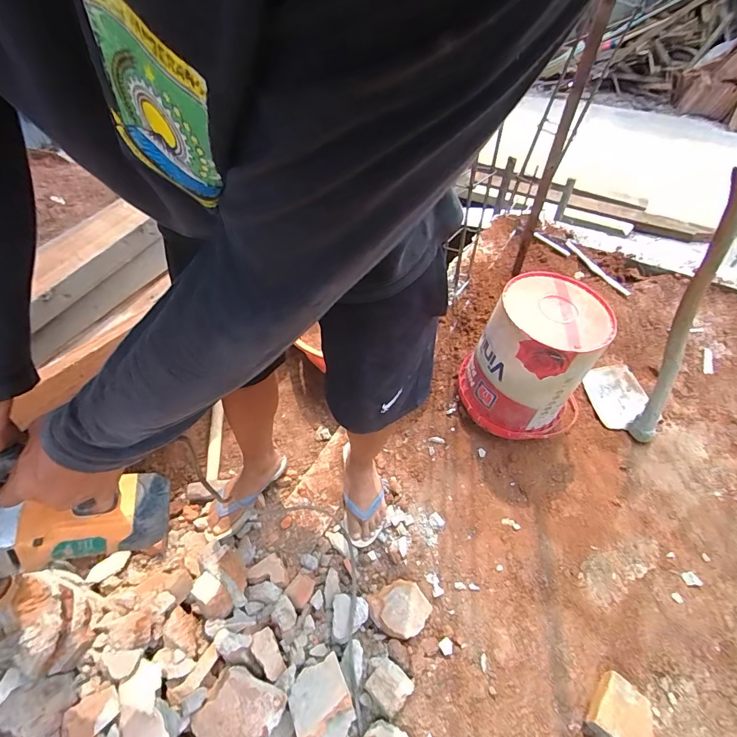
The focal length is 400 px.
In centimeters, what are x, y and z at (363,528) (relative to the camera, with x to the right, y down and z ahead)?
(-1.0, 39.9, 100.1)

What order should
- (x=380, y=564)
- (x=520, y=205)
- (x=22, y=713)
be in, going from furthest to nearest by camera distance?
1. (x=520, y=205)
2. (x=380, y=564)
3. (x=22, y=713)

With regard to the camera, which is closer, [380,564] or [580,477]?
[380,564]

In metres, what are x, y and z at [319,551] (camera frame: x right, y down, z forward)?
(-0.115, 0.442, 0.975)

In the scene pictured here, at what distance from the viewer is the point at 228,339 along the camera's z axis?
0.26 m

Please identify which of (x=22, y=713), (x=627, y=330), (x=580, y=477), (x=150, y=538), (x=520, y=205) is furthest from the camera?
(x=520, y=205)

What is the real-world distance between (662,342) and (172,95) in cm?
165.8

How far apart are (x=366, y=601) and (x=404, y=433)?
462 millimetres

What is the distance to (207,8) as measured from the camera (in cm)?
12.5

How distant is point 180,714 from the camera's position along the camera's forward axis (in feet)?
2.41

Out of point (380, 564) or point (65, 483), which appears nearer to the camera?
point (65, 483)

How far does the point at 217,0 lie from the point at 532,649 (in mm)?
1103

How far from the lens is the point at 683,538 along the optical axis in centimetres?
101.6

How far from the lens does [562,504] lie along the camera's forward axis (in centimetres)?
106.4

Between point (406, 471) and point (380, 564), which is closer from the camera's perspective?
point (380, 564)

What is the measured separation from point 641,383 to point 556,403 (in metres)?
0.52

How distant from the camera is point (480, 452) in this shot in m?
1.16

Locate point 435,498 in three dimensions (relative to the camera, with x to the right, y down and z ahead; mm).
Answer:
(184, 354, 1088)

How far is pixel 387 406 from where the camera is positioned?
2.078 ft

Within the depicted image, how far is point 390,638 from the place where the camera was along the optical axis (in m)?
0.86

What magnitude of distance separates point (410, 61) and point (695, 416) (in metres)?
1.55

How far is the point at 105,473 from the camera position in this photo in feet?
1.29

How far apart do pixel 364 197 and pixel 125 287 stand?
1.11 m
